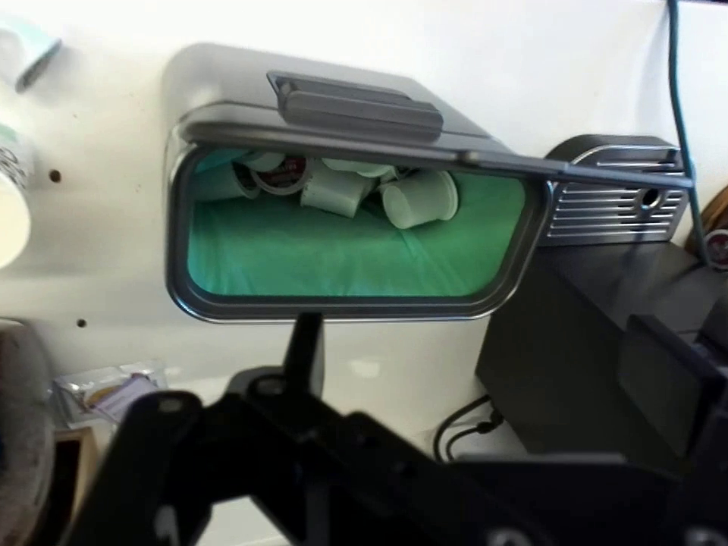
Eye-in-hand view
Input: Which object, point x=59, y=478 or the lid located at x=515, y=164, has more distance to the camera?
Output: Point x=59, y=478
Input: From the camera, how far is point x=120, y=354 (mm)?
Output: Approx. 577 millimeters
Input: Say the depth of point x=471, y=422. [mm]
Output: Approx. 810 millimeters
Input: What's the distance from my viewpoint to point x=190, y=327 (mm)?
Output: Approx. 587 millimeters
